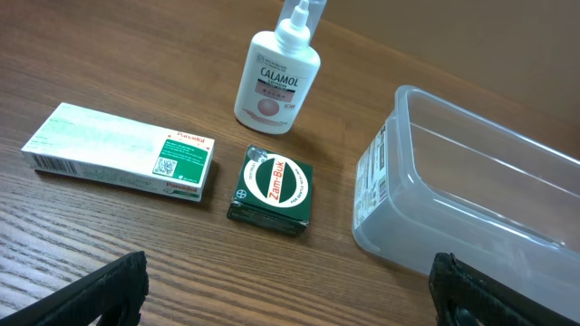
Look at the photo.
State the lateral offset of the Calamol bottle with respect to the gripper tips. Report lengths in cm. 0.6 centimeters to the left
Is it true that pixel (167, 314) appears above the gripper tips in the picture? No
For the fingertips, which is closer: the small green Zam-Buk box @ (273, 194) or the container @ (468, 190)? The small green Zam-Buk box
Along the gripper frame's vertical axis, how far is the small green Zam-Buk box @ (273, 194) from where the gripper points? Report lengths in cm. 5.2 centimeters down
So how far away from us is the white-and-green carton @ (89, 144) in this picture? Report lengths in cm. 20.8 centimeters
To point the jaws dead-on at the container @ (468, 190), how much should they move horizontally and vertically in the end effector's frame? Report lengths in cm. 20.3 centimeters to the right, 10.2 centimeters down
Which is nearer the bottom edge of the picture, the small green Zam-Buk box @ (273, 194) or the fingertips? The fingertips
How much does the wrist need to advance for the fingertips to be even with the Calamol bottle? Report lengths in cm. 18.5 centimeters
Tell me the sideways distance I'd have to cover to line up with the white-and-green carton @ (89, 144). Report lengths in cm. 14.3 centimeters to the left
